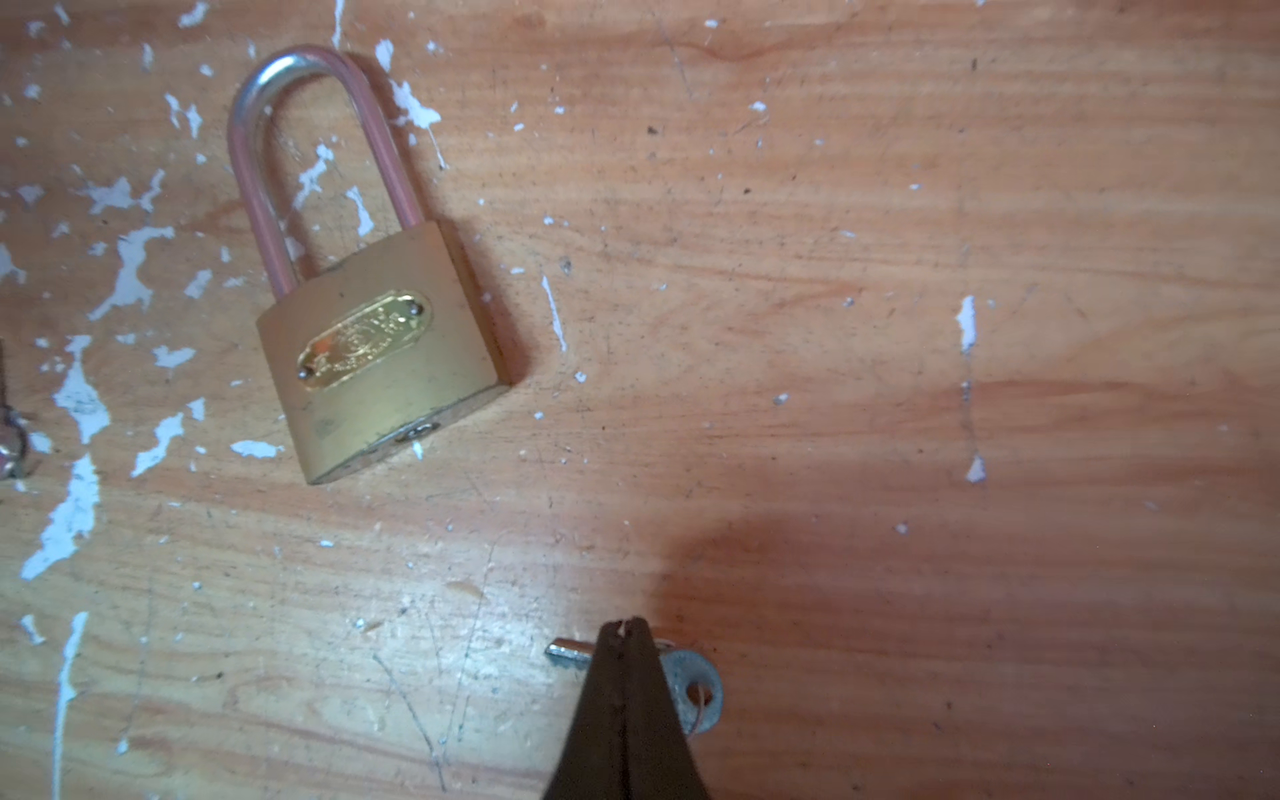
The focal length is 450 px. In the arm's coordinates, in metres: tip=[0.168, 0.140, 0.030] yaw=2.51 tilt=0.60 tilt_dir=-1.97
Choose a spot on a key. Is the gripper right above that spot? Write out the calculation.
Key: pixel (711, 675)
Where the gripper would land: (631, 607)
Offset right in the picture ~ 0.019 m
Offset up in the picture ~ -0.014 m
Picture right, in the arm's axes = (cos(yaw), sin(yaw)) = (cos(2.51), sin(2.51)) = (-0.807, 0.590)
Picture up, in the arm's axes = (-sin(yaw), cos(yaw)) = (-0.590, -0.807)
Move = offset right * picture right + offset up * picture up = 0.019 * (-0.807, 0.590) + (-0.014) * (-0.590, -0.807) = (-0.007, 0.023) m
Target = tip + move = (0.168, 0.140) + (-0.007, 0.023) = (0.161, 0.163) m
Length of the move = sqrt((-0.007)**2 + 0.023**2) = 0.024 m
Lined up (within 0.02 m)? 0.024 >= 0.02, so no
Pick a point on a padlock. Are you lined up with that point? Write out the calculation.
Padlock: pixel (381, 347)
Where the gripper would land: (631, 607)
Offset right in the picture ~ -0.061 m
Offset up in the picture ~ 0.061 m
Picture right, in the arm's axes = (cos(yaw), sin(yaw)) = (cos(2.51), sin(2.51)) = (-0.807, 0.590)
Picture up, in the arm's axes = (-sin(yaw), cos(yaw)) = (-0.590, -0.807)
Move = offset right * picture right + offset up * picture up = -0.061 * (-0.807, 0.590) + 0.061 * (-0.590, -0.807) = (0.013, -0.085) m
Target = tip + move = (0.168, 0.140) + (0.013, -0.085) = (0.181, 0.055) m
Length of the move = sqrt(0.013**2 + (-0.085)**2) = 0.086 m
Lined up (within 0.02 m)? 0.086 >= 0.02, so no
